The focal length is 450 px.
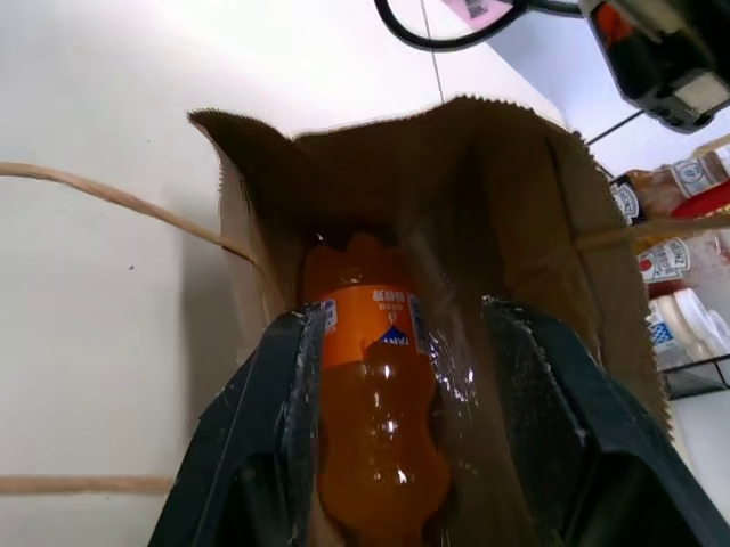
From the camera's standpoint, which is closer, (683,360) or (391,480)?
(391,480)

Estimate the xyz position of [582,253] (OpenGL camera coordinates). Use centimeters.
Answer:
(7.7, 0.7, -15.4)

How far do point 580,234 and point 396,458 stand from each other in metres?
0.103

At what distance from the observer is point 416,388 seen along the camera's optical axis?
18.0cm

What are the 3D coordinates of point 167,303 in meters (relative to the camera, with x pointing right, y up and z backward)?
(-0.084, -0.013, -0.196)

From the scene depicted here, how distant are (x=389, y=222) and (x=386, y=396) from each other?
0.281 ft

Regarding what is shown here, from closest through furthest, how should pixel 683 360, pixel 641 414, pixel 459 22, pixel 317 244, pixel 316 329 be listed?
pixel 641 414 → pixel 316 329 → pixel 317 244 → pixel 683 360 → pixel 459 22

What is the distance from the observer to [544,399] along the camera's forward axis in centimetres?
6.9

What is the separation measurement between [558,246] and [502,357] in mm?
93

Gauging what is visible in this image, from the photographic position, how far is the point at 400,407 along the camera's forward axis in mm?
172

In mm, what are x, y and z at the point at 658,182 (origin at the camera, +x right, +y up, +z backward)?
(331, 101, -495)

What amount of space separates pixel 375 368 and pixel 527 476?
10.3cm

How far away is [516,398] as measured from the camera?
7.9cm

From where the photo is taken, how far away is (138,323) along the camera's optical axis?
18.5 cm

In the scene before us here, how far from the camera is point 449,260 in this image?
21.5cm

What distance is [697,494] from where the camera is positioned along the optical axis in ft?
0.183

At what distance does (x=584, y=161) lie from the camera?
0.498 ft

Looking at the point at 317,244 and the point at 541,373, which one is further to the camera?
the point at 317,244

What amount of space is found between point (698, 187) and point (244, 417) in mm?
568

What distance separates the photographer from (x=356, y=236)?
0.706 ft

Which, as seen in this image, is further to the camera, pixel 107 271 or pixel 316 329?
pixel 107 271

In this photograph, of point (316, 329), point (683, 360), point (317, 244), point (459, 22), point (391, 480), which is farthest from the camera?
point (459, 22)
